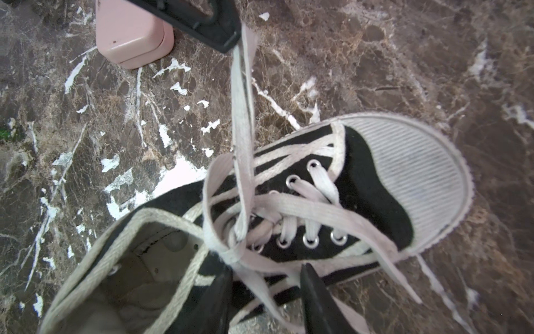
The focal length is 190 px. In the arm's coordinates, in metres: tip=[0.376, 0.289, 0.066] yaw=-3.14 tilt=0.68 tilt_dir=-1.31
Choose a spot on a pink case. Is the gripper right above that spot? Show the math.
Pink case: at (134, 36)
Going straight down, the gripper lands at: (264, 274)
Offset right in the image ≈ -0.133 m
Offset up in the image ≈ 0.181 m
Image right, in the arm's axes = (cos(yaw), sin(yaw)) = (cos(-3.14), sin(-3.14)) = (-1.000, -0.002)
Image up, in the arm's axes = (-sin(yaw), cos(yaw)) = (0.002, -1.000)
Move = offset right · image right + offset up · image up = -0.133 · (-1.000, -0.002) + 0.181 · (0.002, -1.000) = (0.133, -0.181) m
Goal = tip + move = (0.376, 0.289) + (0.133, -0.181) = (0.509, 0.108) m
Length of the move = √(0.133² + (-0.181)²) = 0.225 m
Lined up (within 0.02 m)? 0.225 ≥ 0.02, so no
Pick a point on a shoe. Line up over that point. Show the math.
Shoe: at (347, 196)
Going straight down, the gripper lands at: (264, 274)
Offset right in the image ≈ 0.045 m
Offset up in the image ≈ 0.037 m
Image right, in the arm's axes = (cos(yaw), sin(yaw)) = (cos(-3.14), sin(-3.14)) = (-1.000, -0.002)
Image up, in the arm's axes = (-sin(yaw), cos(yaw)) = (0.002, -1.000)
Move = offset right · image right + offset up · image up = 0.045 · (-1.000, -0.002) + 0.037 · (0.002, -1.000) = (-0.045, -0.037) m
Goal = tip + move = (0.376, 0.289) + (-0.045, -0.037) = (0.331, 0.252) m
Length of the move = √((-0.045)² + (-0.037)²) = 0.058 m
Lined up before the move (within 0.02 m)? 0.058 ≥ 0.02, so no
